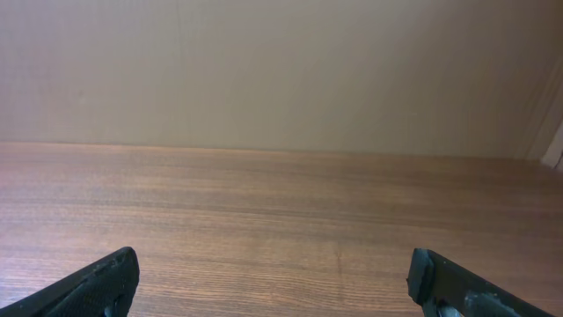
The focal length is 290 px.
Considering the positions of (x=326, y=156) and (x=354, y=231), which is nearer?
(x=354, y=231)

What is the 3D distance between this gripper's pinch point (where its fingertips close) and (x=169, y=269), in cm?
28.3

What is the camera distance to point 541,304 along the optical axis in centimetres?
29.5

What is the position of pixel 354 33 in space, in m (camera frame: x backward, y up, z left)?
(-0.529, 0.231, -0.142)

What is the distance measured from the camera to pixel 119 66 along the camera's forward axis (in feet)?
1.908

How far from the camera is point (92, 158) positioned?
0.585 meters

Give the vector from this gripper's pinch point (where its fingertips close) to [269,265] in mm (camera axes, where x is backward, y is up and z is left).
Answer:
(-242, -92, 10)

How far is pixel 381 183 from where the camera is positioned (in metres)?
0.511

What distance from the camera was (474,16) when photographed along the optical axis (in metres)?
0.503

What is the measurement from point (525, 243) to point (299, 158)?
14.99 inches

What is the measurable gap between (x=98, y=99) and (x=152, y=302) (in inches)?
19.73

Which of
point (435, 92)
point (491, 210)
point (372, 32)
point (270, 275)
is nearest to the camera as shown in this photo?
point (270, 275)

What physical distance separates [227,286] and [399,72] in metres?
0.489

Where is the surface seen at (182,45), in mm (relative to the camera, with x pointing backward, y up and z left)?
(-556, 220, 188)

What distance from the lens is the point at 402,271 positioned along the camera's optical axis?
33.0cm

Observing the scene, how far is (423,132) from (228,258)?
48.5 centimetres

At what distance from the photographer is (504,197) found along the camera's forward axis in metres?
0.474

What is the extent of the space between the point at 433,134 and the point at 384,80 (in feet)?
0.533

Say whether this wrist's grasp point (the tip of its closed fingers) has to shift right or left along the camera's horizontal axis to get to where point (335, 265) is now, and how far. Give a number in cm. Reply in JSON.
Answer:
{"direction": "right", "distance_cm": 6.8}

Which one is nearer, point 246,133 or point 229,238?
point 229,238

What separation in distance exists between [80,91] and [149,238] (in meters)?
0.428

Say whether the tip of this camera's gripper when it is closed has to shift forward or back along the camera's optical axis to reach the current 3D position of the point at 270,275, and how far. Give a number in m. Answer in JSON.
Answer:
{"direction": "forward", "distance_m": 0.229}

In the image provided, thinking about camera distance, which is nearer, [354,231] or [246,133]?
[354,231]

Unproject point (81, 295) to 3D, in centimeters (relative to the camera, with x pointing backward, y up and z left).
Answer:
(-6.7, -3.3, 4.7)

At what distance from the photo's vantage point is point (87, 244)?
363mm

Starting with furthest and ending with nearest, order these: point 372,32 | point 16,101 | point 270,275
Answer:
point 16,101 > point 372,32 > point 270,275

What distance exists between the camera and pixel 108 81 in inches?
23.50
